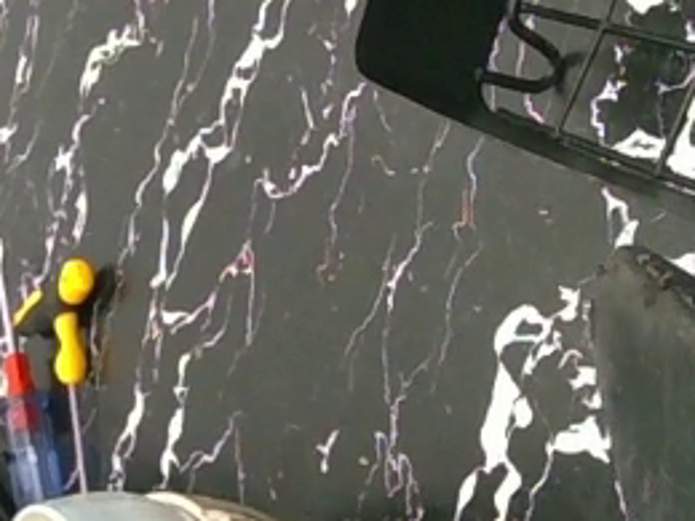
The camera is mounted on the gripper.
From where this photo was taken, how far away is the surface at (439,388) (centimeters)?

37.9 cm

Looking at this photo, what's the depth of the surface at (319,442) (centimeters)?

42.5 cm

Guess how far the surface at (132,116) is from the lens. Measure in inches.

21.7 in

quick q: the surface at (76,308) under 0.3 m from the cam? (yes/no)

No

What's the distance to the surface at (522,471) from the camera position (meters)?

0.351 m

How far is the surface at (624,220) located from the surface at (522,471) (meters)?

0.081 m

